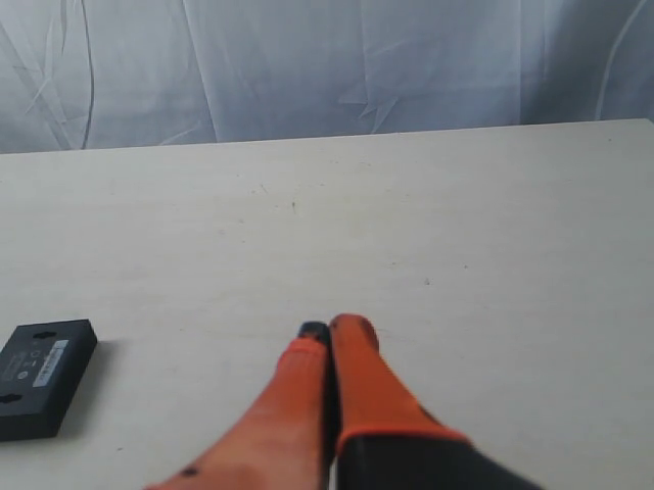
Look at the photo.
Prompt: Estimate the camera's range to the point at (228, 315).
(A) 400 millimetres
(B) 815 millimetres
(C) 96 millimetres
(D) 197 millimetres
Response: A

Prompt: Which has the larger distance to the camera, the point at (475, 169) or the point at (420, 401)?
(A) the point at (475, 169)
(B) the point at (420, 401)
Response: A

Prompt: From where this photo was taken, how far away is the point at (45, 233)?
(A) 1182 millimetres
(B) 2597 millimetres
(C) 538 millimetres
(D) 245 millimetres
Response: C

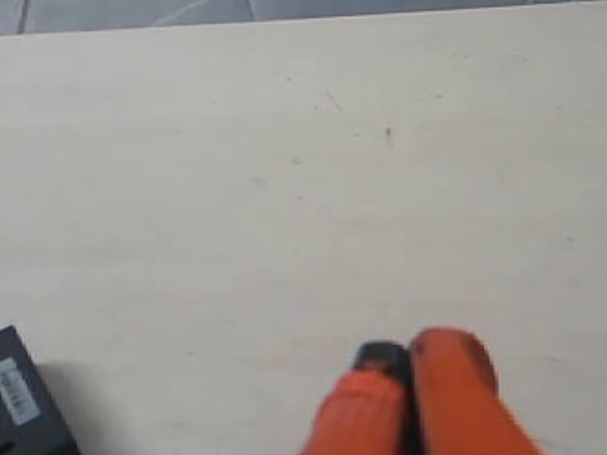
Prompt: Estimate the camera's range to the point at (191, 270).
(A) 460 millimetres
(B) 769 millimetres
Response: A

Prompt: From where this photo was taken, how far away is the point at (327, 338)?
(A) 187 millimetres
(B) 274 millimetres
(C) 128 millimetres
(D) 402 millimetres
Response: D

